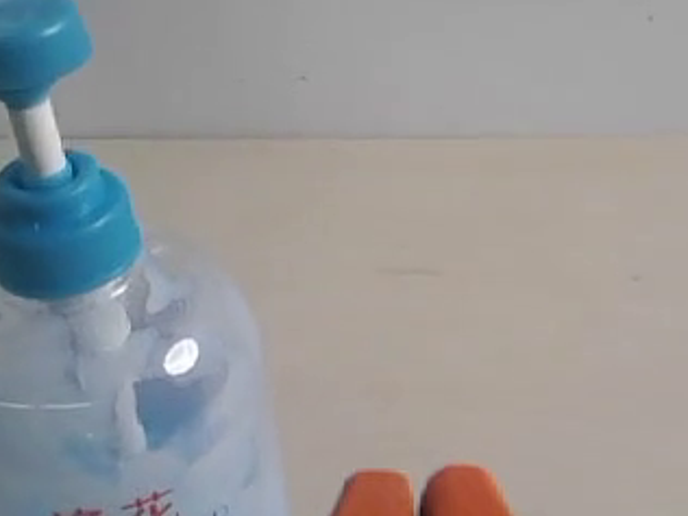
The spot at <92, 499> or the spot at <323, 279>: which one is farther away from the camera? the spot at <323, 279>
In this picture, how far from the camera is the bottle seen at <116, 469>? 263 mm
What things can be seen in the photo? A pump bottle, orange gripper tips, a pale surface and a wall
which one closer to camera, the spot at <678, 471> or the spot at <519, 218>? the spot at <678, 471>
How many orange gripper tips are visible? Two
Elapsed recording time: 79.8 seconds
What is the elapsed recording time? 79.8 seconds
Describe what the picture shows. A clear bottle with a blue pump top stands on the left of a pale surface in front of a light grey wall, with two orange gripper tips at the bottom edge.
